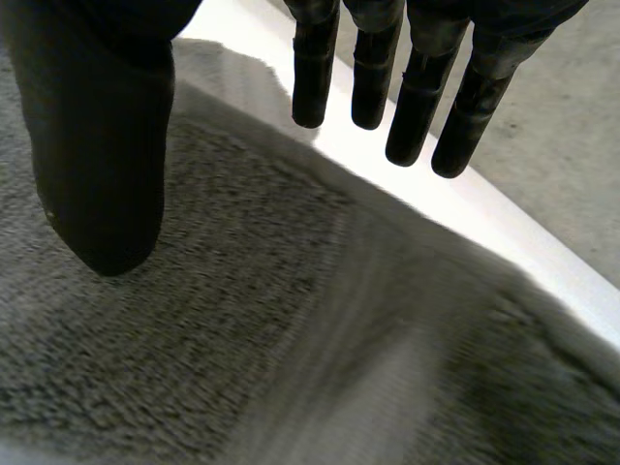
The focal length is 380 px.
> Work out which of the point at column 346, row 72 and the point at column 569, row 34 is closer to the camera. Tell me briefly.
Looks like the point at column 569, row 34.
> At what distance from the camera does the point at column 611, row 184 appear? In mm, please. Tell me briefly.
Maybe 474 mm.
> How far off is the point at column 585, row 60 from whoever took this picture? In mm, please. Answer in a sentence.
I'd say 468 mm.
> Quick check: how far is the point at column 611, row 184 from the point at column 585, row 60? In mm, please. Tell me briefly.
Approximately 157 mm.
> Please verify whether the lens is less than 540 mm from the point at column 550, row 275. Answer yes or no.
yes
